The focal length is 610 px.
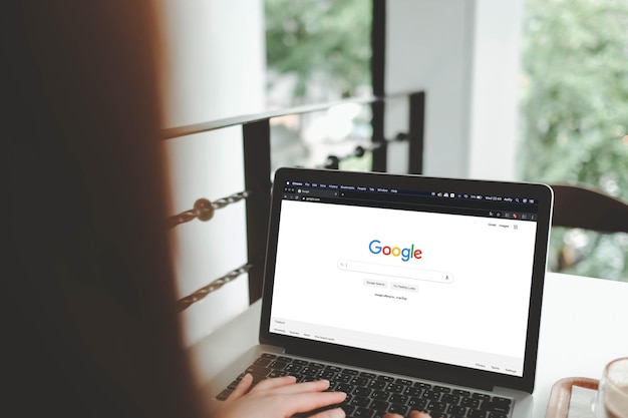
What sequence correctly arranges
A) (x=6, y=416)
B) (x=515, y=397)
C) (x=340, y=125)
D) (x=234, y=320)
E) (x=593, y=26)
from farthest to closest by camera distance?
(x=593, y=26) > (x=340, y=125) > (x=234, y=320) > (x=515, y=397) > (x=6, y=416)

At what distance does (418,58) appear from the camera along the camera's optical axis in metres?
2.55

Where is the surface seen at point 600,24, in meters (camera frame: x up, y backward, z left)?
(0.94, -3.10, -1.45)

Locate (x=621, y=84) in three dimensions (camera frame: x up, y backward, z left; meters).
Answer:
(0.64, -3.13, -1.57)

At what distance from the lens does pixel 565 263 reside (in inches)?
140

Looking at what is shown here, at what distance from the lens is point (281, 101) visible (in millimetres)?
6391

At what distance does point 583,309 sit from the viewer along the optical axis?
103 centimetres

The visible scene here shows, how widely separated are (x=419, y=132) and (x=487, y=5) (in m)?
0.59

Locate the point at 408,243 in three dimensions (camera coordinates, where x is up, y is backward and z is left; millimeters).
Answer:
(-46, -818, -127)

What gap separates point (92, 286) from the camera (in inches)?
8.6

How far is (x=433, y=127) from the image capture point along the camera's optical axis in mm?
2607

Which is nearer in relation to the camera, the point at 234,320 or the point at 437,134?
the point at 234,320

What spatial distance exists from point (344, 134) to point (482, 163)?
68 centimetres

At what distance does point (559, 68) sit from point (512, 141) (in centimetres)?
59

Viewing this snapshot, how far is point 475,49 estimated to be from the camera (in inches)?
98.7

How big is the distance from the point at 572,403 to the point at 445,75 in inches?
77.0

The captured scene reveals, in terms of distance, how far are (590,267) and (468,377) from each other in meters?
3.01

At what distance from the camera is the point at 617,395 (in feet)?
2.02

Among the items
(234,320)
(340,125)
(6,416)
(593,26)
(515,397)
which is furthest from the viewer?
(593,26)

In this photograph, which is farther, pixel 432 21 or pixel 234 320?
pixel 432 21

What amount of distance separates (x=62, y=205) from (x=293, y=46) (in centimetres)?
627

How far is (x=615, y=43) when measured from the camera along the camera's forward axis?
10.2 ft

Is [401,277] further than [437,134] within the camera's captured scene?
No
